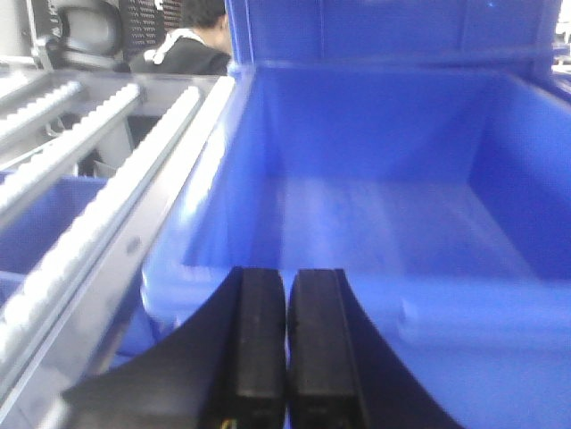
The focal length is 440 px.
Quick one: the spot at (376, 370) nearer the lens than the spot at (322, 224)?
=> Yep
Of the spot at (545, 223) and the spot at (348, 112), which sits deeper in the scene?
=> The spot at (348, 112)
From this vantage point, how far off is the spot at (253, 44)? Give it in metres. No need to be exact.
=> About 0.61 m
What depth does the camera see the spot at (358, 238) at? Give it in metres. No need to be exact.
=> About 0.53 m
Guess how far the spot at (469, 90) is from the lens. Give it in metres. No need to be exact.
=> About 0.59 m
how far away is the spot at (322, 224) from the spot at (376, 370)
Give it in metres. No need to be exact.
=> About 0.48 m
